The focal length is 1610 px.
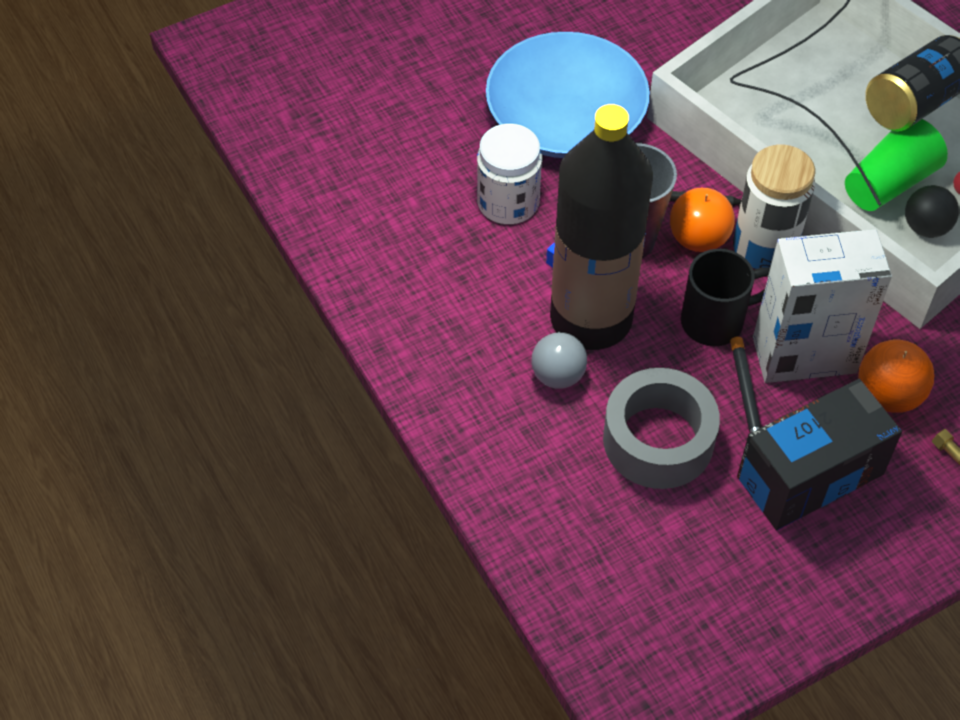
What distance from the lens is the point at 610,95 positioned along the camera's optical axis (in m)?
1.860

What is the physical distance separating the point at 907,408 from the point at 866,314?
0.110m

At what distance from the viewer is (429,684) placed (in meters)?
2.414

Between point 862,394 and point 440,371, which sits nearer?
point 862,394

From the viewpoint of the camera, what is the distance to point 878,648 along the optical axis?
244.7 cm

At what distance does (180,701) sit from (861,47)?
4.427 ft

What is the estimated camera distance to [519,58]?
185.8 centimetres

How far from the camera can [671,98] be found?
5.888 ft

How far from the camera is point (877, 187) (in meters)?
1.726

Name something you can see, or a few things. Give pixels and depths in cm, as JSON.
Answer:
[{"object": "marker", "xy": [745, 384], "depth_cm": 164.0}, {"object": "can", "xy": [916, 84], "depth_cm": 170.9}]

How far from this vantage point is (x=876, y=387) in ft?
5.238

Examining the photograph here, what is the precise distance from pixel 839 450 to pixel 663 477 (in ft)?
0.561

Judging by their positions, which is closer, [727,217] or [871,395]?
[871,395]

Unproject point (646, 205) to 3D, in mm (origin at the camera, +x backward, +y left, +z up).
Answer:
(-1514, -157, 145)

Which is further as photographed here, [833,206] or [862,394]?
[833,206]

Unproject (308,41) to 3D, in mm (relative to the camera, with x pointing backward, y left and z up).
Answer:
(-1921, 205, 380)

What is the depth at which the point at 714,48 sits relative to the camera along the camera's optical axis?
183.1cm

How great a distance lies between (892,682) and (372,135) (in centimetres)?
119.7
